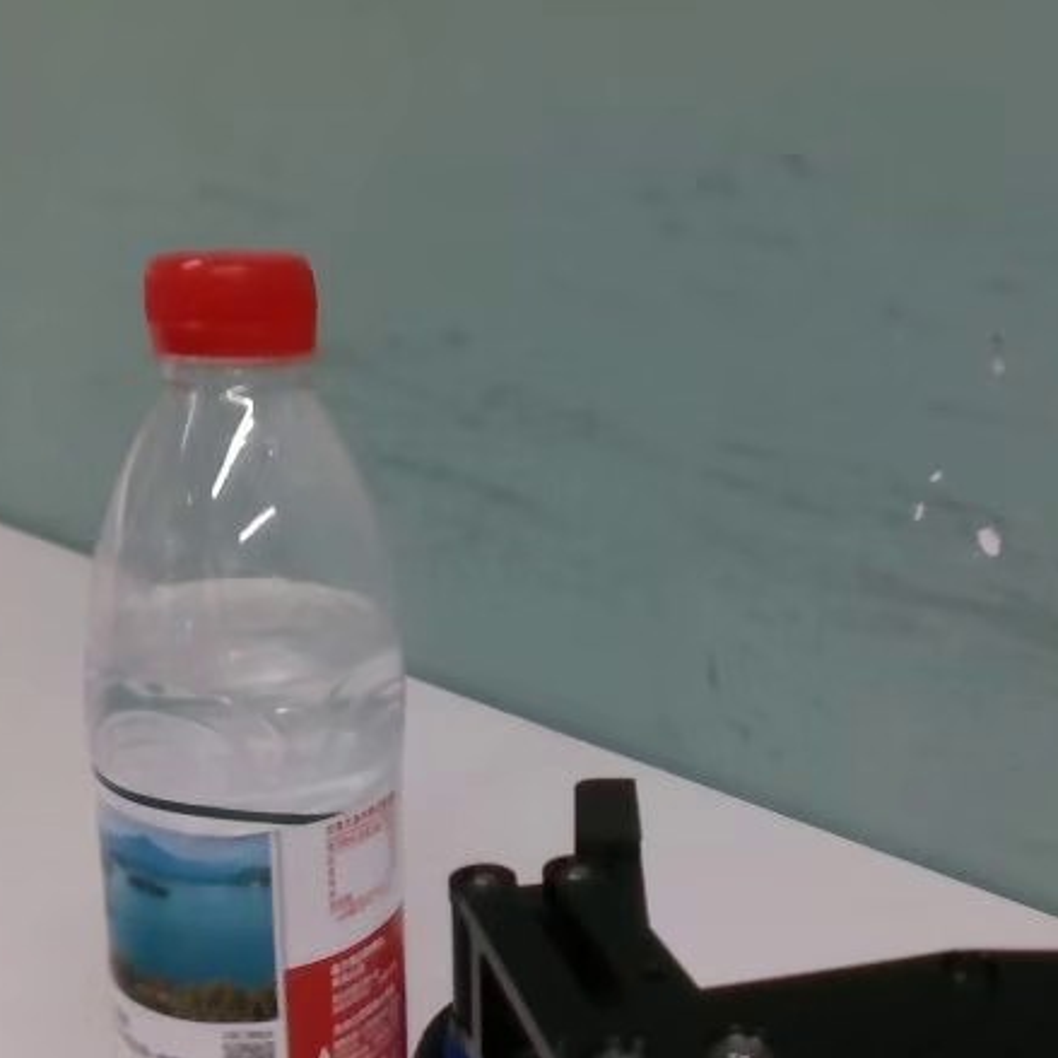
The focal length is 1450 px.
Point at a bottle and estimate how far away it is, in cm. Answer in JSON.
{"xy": [244, 661], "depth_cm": 27.5}
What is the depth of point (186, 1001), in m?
0.289
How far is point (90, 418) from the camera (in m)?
0.830
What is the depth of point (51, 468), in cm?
86.7
